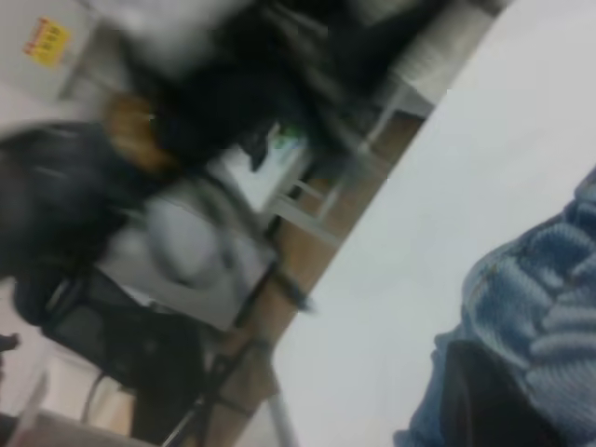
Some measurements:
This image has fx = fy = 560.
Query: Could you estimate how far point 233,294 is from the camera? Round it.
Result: 324 cm
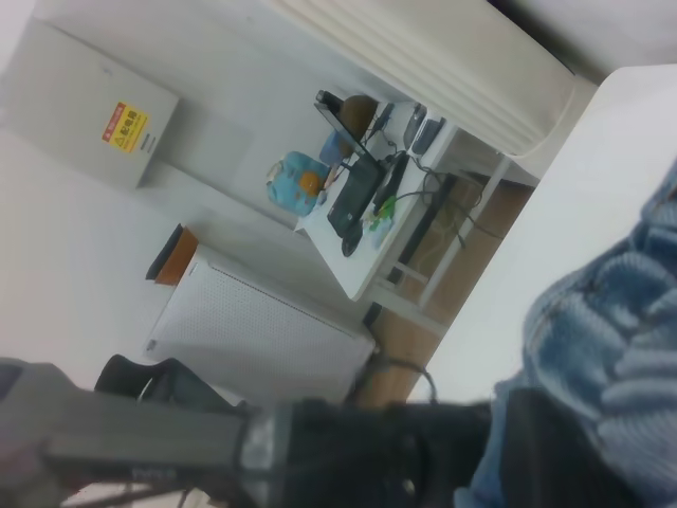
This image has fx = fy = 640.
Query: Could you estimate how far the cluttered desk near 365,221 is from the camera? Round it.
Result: 187 cm
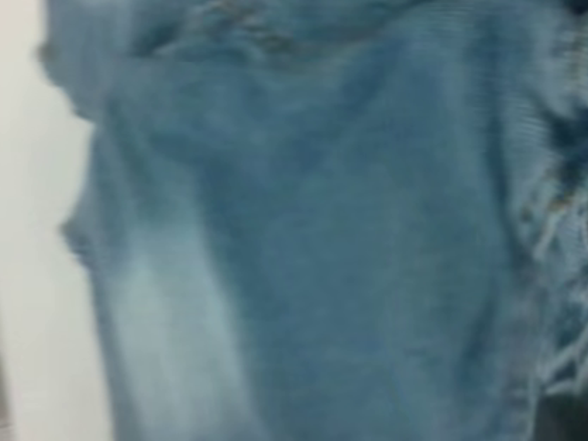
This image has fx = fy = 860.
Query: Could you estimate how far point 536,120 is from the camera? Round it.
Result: 19 cm
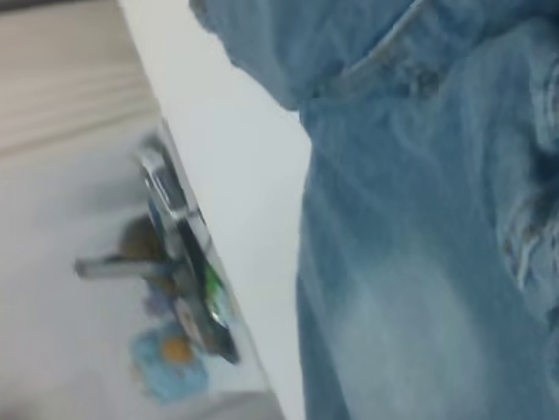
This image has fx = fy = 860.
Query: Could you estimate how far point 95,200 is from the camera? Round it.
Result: 248 cm
